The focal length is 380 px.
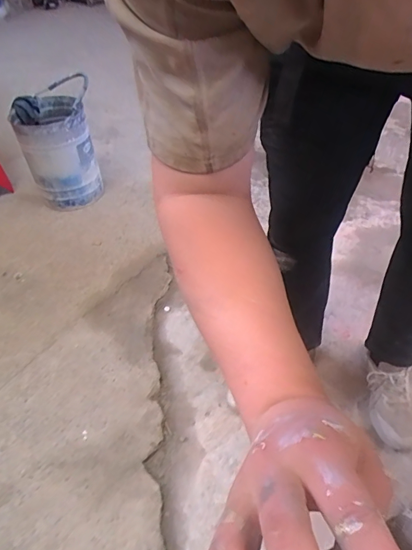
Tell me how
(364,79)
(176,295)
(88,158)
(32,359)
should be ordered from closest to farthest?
(364,79)
(32,359)
(176,295)
(88,158)

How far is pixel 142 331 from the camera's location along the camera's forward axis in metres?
1.17

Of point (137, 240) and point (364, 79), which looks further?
point (137, 240)

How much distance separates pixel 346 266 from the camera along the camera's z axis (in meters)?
1.35

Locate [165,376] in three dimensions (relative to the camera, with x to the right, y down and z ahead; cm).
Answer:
(-11.4, 28.3, 106.3)

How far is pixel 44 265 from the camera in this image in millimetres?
1378

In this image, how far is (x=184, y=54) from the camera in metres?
0.27

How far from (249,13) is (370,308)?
1.11 m

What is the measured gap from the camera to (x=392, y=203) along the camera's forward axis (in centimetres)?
154.0

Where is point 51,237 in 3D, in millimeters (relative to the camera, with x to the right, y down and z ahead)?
(-593, -143, 1474)

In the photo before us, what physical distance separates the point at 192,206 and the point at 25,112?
1451 mm

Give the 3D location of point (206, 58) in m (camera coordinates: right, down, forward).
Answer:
(0.001, -0.153, 0.272)

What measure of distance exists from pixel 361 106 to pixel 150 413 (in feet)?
2.71

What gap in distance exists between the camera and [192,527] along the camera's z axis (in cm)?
81.6

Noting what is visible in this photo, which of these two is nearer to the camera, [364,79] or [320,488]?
[320,488]

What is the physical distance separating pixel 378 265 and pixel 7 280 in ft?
4.34

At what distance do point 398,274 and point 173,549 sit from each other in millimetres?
741

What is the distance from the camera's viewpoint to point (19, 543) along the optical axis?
2.576 ft

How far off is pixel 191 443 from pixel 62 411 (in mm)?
342

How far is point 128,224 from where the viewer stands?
1.53 metres

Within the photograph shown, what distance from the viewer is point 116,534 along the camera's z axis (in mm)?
794

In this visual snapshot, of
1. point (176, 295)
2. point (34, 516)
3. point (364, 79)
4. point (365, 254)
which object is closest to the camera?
point (364, 79)

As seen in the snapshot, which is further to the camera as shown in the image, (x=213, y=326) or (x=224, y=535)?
(x=213, y=326)
